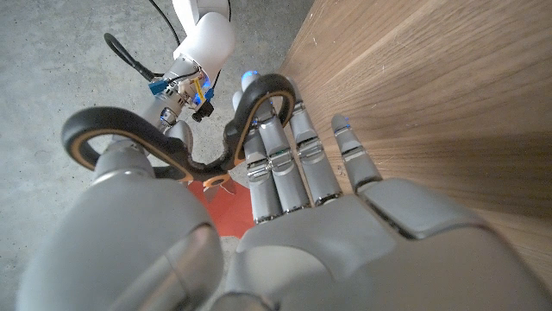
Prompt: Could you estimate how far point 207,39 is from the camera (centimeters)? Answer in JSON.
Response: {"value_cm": 33.2}

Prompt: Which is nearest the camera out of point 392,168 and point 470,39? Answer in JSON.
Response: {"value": "point 470,39"}

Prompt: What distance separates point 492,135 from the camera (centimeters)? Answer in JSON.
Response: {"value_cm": 15.1}

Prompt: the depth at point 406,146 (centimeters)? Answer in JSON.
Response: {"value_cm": 22.6}

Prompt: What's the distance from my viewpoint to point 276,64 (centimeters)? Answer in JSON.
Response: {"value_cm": 88.7}

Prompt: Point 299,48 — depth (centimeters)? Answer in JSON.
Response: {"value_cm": 38.1}

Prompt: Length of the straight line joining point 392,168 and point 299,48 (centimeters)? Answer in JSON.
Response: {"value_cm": 26.7}

